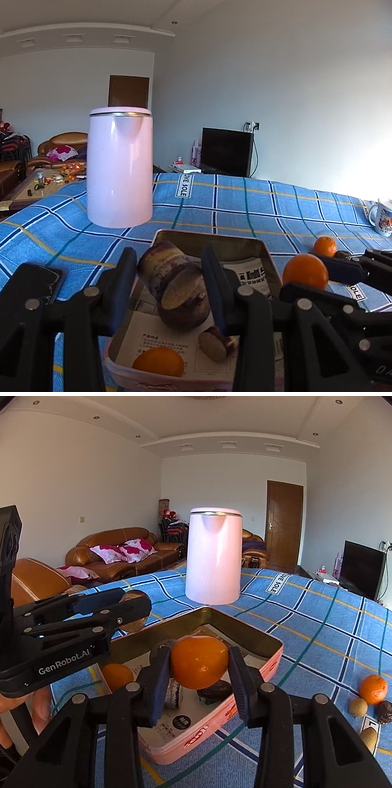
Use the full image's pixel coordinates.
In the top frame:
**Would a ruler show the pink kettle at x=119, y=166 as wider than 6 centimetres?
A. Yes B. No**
A

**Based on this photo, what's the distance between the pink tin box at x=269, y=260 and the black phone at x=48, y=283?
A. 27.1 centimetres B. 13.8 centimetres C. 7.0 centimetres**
A

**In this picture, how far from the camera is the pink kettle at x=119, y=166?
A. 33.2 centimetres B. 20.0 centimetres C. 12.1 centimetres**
A

